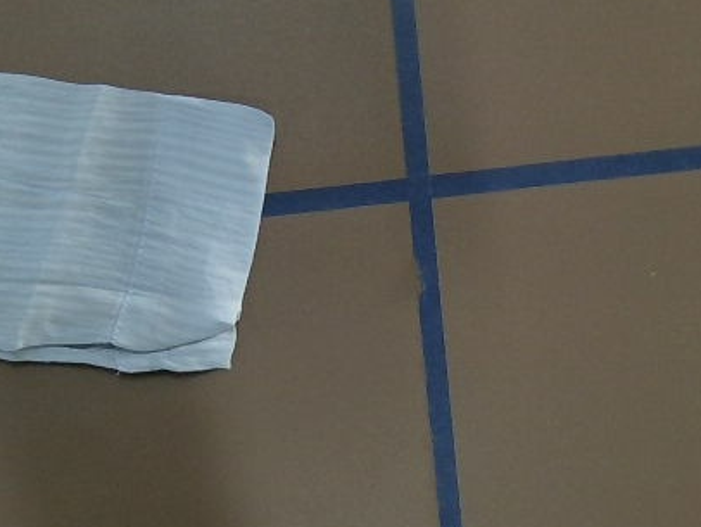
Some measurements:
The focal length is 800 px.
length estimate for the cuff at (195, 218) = 10.7 cm
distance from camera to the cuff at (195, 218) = 34.5 cm
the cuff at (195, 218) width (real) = 4.8 cm
